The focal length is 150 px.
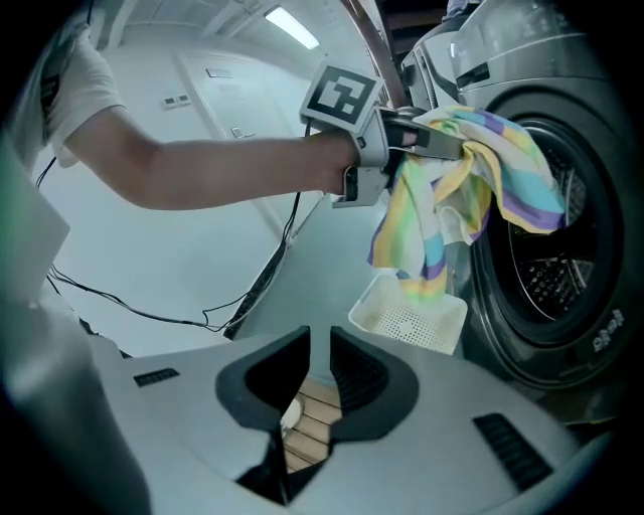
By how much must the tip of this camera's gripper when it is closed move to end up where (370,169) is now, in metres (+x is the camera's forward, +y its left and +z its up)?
(0.042, -0.059, 0.145)

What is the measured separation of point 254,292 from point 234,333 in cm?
32.0

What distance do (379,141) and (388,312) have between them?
65.8cm

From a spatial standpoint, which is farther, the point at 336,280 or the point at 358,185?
the point at 336,280

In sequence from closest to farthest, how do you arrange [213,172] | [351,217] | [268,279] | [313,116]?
1. [313,116]
2. [213,172]
3. [268,279]
4. [351,217]

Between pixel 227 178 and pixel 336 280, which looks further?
pixel 336 280

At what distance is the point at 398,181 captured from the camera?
161 millimetres

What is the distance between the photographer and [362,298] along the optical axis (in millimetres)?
589

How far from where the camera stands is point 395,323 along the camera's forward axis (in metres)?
0.567

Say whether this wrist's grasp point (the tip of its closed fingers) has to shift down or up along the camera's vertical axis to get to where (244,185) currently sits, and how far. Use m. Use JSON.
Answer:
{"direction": "up", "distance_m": 0.132}

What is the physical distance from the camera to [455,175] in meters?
0.132

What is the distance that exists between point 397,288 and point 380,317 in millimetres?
151

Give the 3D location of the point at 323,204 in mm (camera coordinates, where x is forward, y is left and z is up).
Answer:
(1918, -10, 641)

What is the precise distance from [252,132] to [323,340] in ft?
5.647

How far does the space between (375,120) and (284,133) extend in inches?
76.32

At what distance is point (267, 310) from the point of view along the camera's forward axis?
95.8 centimetres

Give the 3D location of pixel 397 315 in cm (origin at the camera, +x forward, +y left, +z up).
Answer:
(58.7, -32.4, -26.6)

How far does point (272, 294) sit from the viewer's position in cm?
105.5

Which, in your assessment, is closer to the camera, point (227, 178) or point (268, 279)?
point (227, 178)

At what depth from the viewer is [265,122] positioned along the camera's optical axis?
3.996 feet

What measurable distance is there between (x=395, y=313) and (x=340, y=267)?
0.482 m

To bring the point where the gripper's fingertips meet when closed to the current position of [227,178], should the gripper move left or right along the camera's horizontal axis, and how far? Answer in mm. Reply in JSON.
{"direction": "left", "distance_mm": 100}

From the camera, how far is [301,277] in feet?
3.534

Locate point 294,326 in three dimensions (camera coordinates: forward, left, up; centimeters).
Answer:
(79.7, 16.0, -41.0)

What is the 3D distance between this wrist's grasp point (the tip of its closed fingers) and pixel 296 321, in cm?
79.8

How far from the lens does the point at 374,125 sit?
0.374 feet

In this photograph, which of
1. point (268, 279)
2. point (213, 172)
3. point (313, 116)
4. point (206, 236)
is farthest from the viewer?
point (268, 279)
